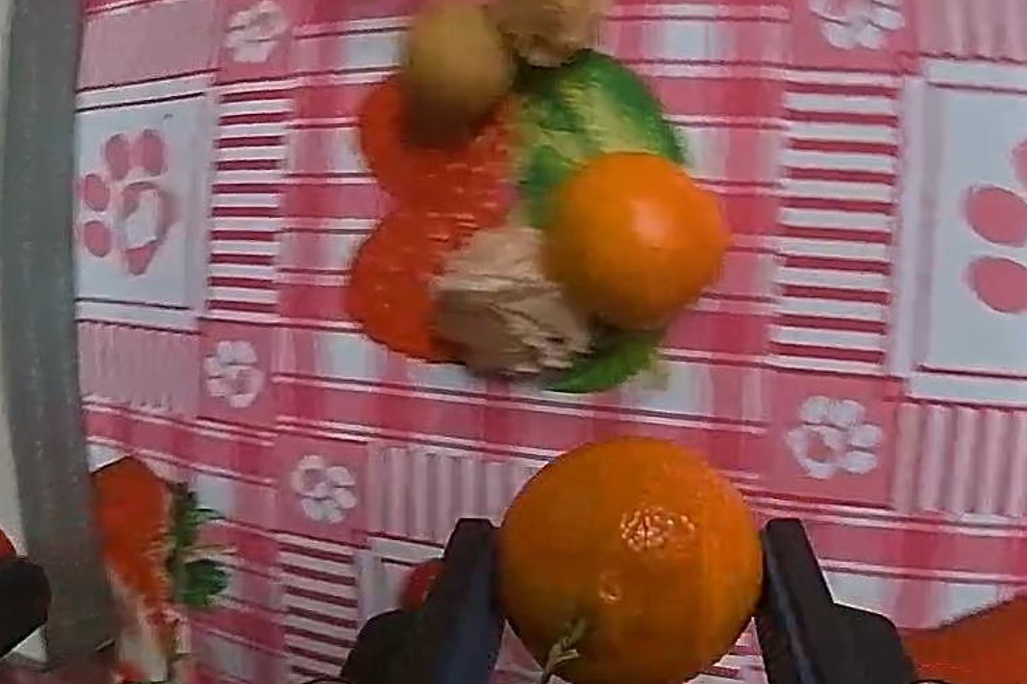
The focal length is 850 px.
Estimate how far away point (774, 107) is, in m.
0.181
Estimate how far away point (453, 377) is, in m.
0.202
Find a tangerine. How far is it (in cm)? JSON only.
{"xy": [631, 566], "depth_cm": 10.0}
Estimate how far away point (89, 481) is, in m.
0.235
